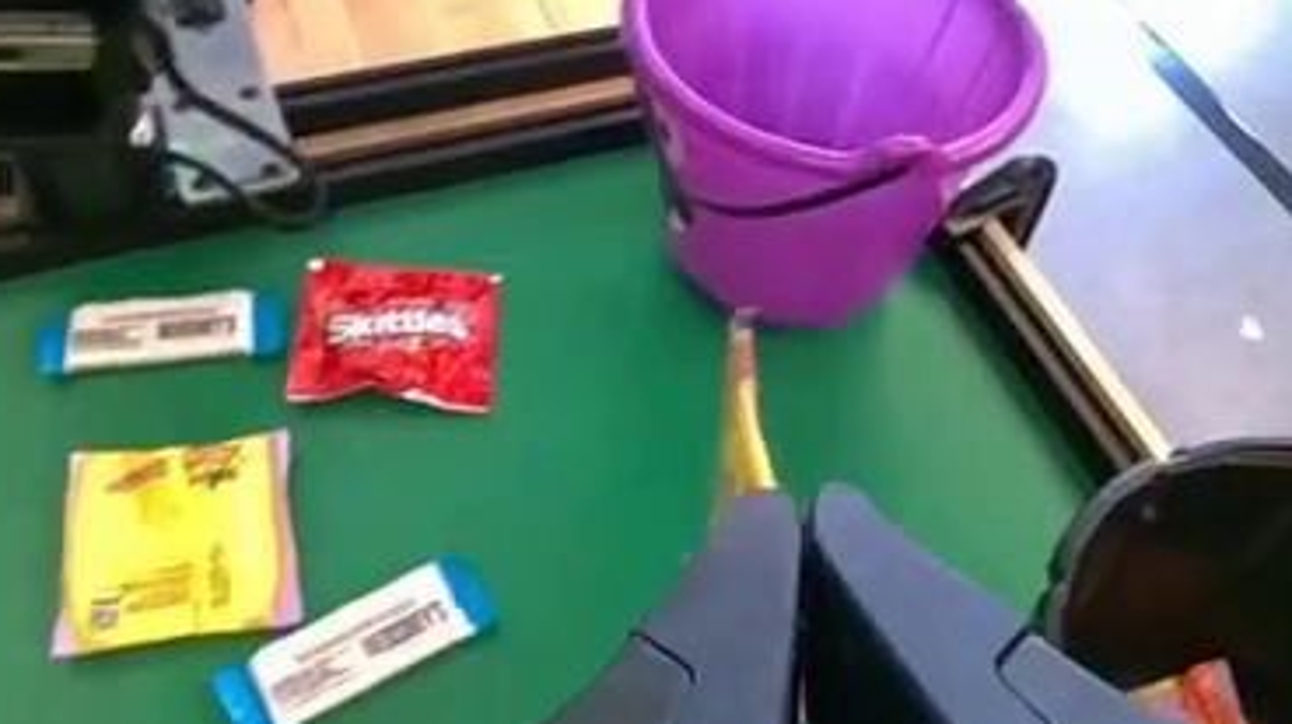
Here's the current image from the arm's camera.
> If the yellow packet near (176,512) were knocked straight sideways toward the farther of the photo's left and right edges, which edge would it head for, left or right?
Right
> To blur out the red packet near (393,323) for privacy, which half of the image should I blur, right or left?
Left
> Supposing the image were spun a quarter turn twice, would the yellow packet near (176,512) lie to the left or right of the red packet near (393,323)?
Right
